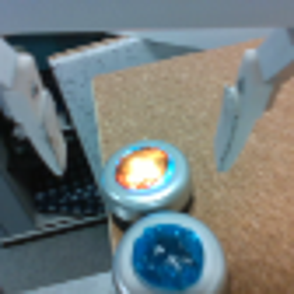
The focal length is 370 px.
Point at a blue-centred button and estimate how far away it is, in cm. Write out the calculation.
Position in the image: (166, 257)
Opposite edges: (134, 257), (201, 257)
Span in the image = 201 - 134 = 67 px
True span ≈ 3.9 cm
Depth = focal length * true span / span in the image = 370 * 3.9 / 67 = 21.5 cm
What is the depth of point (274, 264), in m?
0.245
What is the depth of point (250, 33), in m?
0.938
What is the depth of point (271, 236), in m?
0.260
